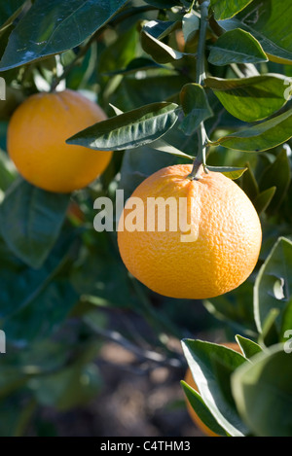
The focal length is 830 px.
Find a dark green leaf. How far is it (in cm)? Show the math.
Pixel: (128, 128)
Edge pixels: (68, 143), (176, 114)
Size in pixels = √((176 - 68)² + (143 - 114)²) = 112 px
Physical size ≈ 6.2 cm
Distance = focal length · physical size / size in pixels = 830 · 6.2 / 112 = 45.9 cm
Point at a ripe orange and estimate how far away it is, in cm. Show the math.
Pixel: (205, 242)
Edge pixels: (118, 230), (261, 239)
Size in pixels = √((261 - 118)² + (239 - 230)²) = 143 px
Physical size ≈ 8.0 cm
Distance = focal length · physical size / size in pixels = 830 · 8.0 / 143 = 46.4 cm
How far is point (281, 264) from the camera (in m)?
0.525
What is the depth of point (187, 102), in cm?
47.0
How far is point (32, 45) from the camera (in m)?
0.483
